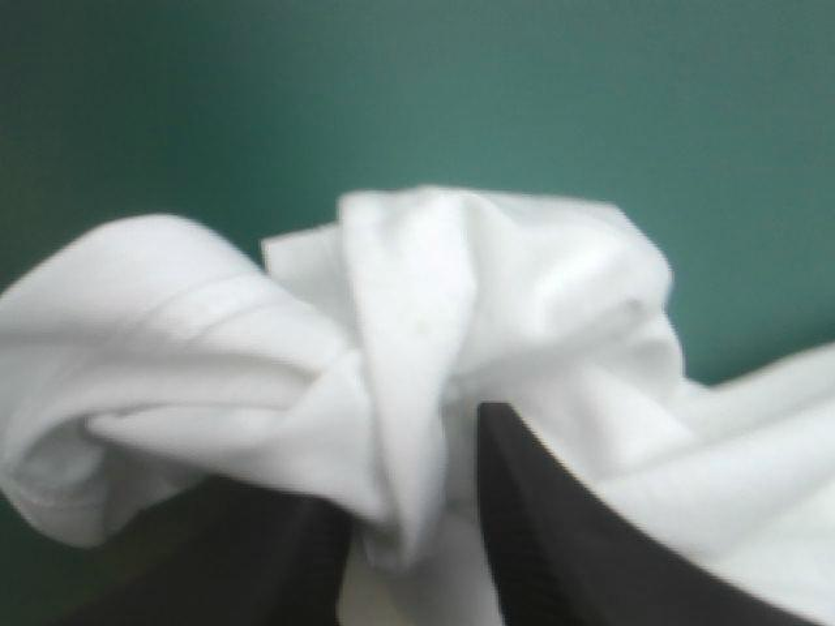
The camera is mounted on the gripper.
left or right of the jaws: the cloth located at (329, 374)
Left
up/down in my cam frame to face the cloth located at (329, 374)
Up
